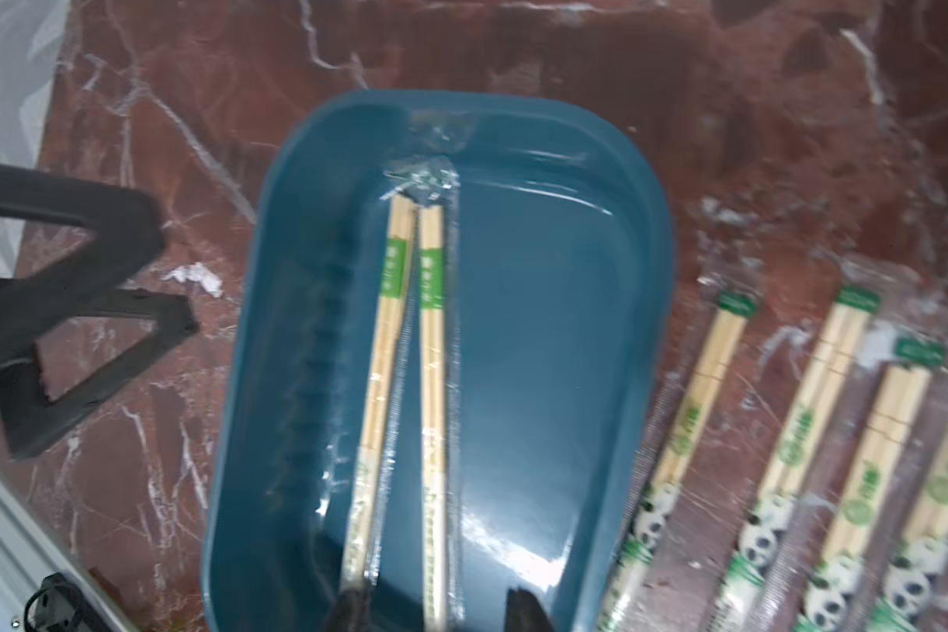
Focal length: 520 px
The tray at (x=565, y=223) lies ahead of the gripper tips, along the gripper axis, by 6.2 in.
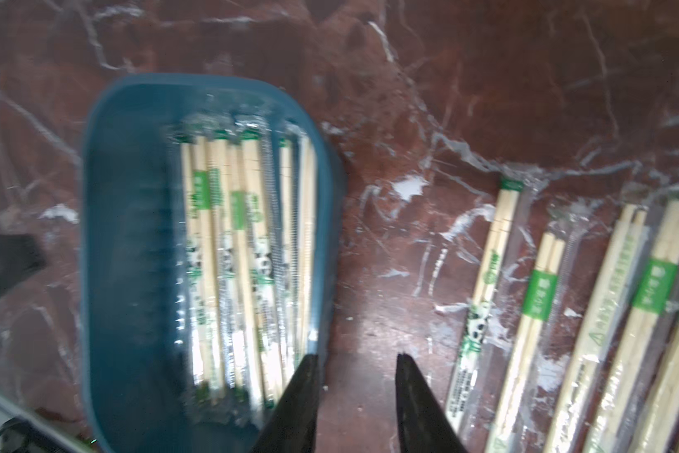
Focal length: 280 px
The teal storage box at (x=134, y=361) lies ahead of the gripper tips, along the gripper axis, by 3.0 in.
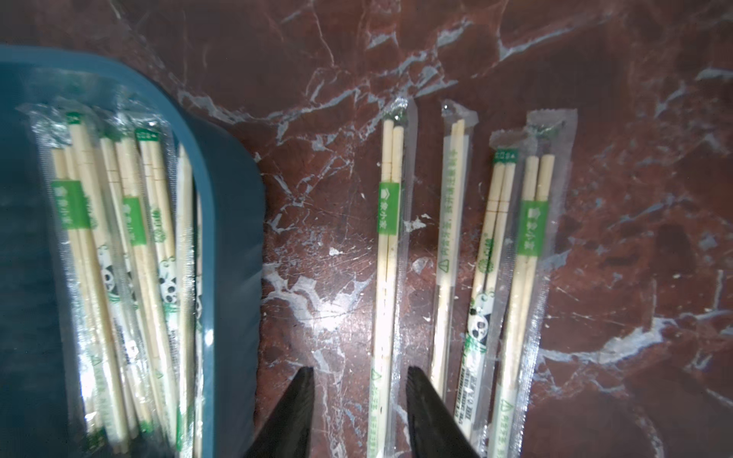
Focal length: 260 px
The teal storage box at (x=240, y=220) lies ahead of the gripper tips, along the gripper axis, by 1.7 in.
